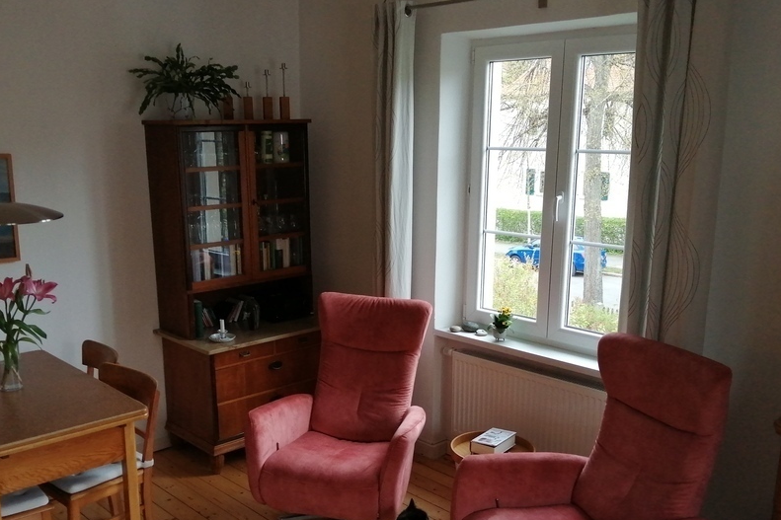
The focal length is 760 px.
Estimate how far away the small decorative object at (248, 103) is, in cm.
445.7
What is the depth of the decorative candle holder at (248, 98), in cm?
426.0
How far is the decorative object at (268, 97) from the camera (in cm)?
454.5
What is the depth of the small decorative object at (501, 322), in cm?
416.1
